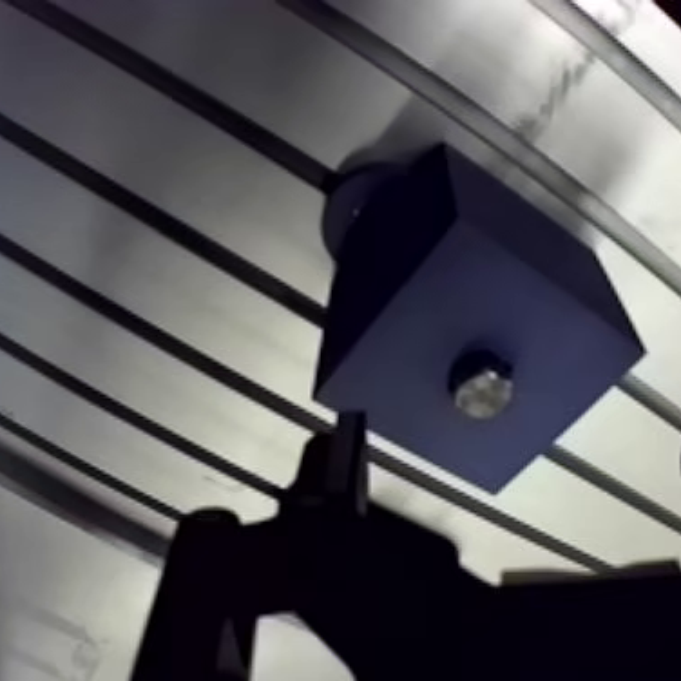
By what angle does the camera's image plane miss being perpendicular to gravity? 34 degrees
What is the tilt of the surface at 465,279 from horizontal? 2 degrees
